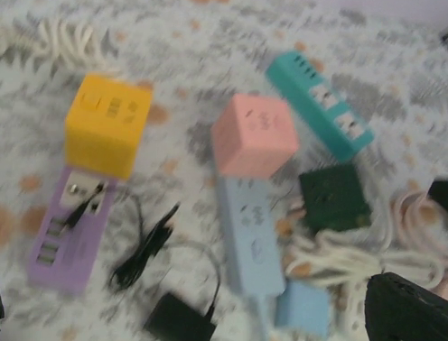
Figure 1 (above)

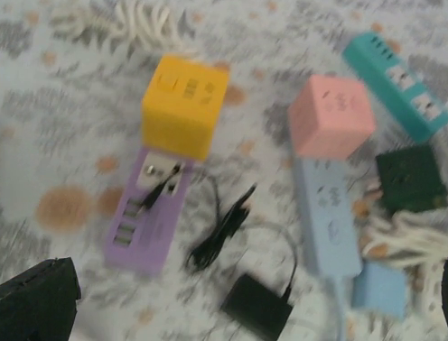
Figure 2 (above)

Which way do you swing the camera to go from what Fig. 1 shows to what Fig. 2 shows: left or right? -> left
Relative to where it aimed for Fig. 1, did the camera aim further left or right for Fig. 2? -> left
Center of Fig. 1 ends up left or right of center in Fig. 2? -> right
